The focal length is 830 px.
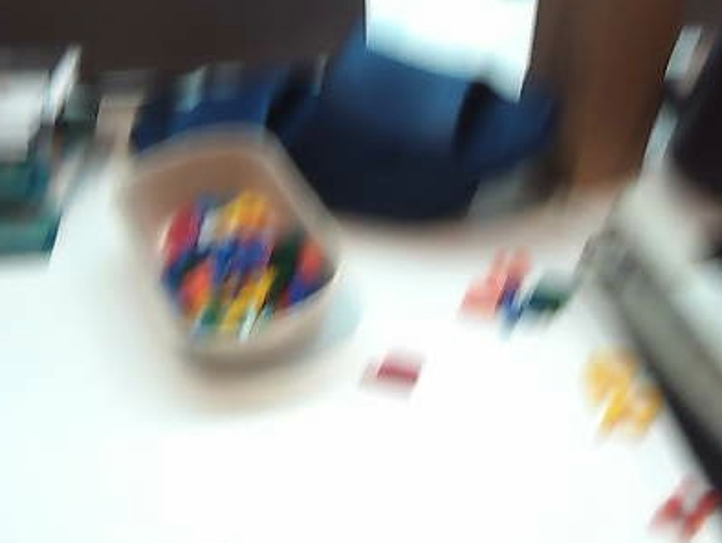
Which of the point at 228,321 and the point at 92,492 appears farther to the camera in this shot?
the point at 228,321

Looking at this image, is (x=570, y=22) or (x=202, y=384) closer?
(x=202, y=384)

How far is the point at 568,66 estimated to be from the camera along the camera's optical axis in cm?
55.9

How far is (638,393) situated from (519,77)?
37.4 centimetres

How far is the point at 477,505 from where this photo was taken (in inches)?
16.41

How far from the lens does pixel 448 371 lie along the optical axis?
1.594ft

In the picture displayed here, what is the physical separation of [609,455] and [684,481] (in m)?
0.04

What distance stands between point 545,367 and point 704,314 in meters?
0.09

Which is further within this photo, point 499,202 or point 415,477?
point 499,202

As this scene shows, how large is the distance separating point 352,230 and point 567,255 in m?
0.15

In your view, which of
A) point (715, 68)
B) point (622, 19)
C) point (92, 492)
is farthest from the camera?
point (715, 68)

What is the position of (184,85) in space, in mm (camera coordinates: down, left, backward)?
(-162, 154, -721)

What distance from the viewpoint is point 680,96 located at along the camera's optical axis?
631 mm

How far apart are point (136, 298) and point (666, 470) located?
1.087 feet

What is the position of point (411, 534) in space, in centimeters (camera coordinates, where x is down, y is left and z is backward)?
(12.8, -2.4, -40.4)

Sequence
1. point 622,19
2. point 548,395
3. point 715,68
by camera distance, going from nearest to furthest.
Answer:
point 548,395 < point 622,19 < point 715,68

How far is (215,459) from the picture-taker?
0.44m

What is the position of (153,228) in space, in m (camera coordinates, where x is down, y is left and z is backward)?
(-0.030, 0.143, -0.568)

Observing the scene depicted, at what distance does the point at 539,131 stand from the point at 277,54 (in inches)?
10.53

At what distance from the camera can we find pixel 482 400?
468 mm

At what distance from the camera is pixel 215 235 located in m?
0.56

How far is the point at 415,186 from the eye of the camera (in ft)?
1.80

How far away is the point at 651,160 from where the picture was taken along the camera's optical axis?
64.8 centimetres
